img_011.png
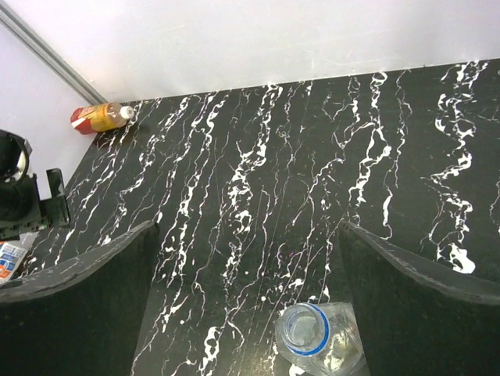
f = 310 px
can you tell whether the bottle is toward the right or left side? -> left
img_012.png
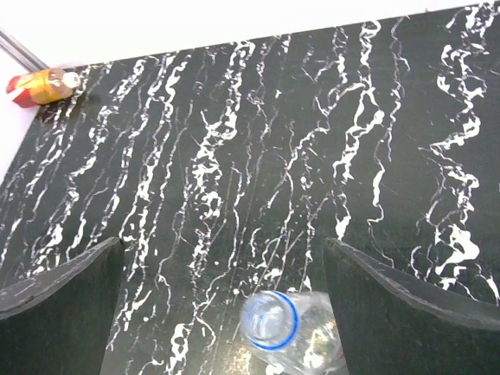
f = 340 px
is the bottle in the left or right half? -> left
